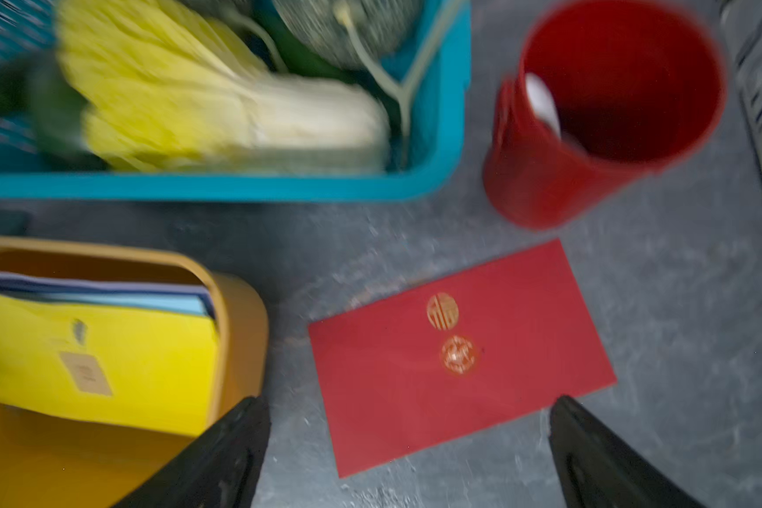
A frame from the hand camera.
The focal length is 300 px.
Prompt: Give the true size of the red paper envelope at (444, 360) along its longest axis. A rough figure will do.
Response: Probably 221 mm.

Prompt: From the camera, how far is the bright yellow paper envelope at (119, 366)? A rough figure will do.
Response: It's about 212 mm away.

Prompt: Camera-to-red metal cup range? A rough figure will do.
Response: Looks like 178 mm.

